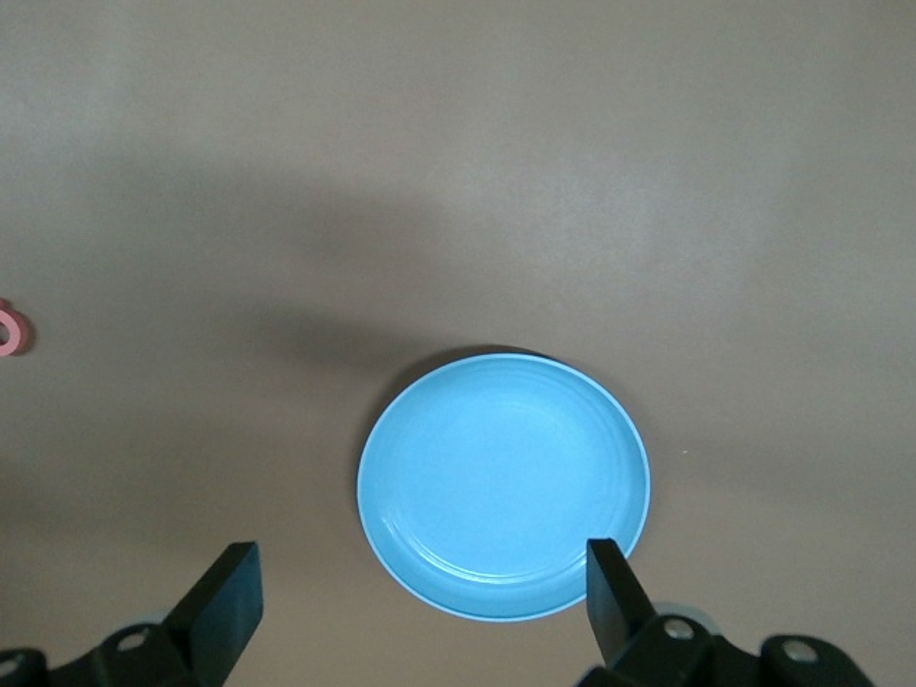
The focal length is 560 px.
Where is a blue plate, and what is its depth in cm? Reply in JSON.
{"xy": [504, 458], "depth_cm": 39.0}
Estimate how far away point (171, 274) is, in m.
0.367
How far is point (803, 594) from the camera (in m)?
0.416
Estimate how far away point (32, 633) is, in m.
0.424
